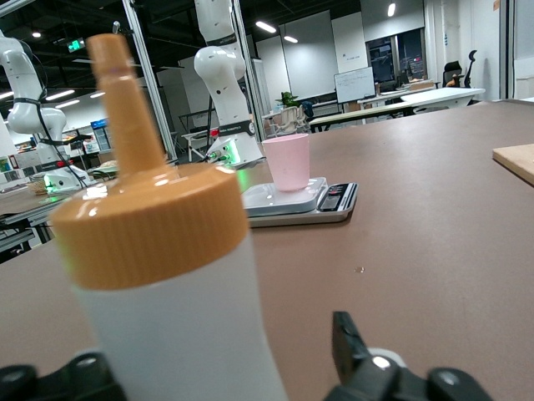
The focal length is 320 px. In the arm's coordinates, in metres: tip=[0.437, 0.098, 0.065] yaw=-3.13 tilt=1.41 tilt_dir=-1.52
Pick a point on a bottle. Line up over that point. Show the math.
Bottle: at (168, 291)
Where the gripper would land: below the image
Offset right in the image ≈ 0.000 m
Offset up in the image ≈ -0.074 m (as if seen from straight overhead; perspective puts the point's pixel above the landing spot)
Image right, in the arm's axes = (cos(yaw), sin(yaw)) = (cos(-3.13), sin(-3.13)) = (-1.000, -0.012)
Image up, in the arm's axes = (-sin(yaw), cos(yaw)) = (0.012, -1.000)
Move = offset right × image right + offset up × image up = 0.000 × (-1.000, -0.012) + (-0.074) × (0.012, -1.000) = (-0.001, 0.074) m
New position = tip + move = (0.437, 0.098) + (-0.001, 0.074) = (0.436, 0.172) m
Length of the move = √((-0.001)² + 0.074²) = 0.074 m
Lined up to begin with (within 0.02 m)? 0.074 ≥ 0.02, so no
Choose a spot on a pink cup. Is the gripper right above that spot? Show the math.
Pink cup: at (286, 152)
Where the gripper would land: below the image
Offset right in the image ≈ 0.048 m
Offset up in the image ≈ 0.358 m
Image right, in the arm's axes = (cos(yaw), sin(yaw)) = (cos(-3.13), sin(-3.13)) = (-1.000, -0.012)
Image up, in the arm's axes = (-sin(yaw), cos(yaw)) = (0.012, -1.000)
Move = offset right × image right + offset up × image up = 0.048 × (-1.000, -0.012) + 0.358 × (0.012, -1.000) = (-0.044, -0.359) m
New position = tip + move = (0.437, 0.098) + (-0.044, -0.359) = (0.393, -0.261) m
Length of the move = √((-0.044)² + (-0.359)²) = 0.362 m
Lined up (within 0.02 m)? 0.362 ≥ 0.02, so no
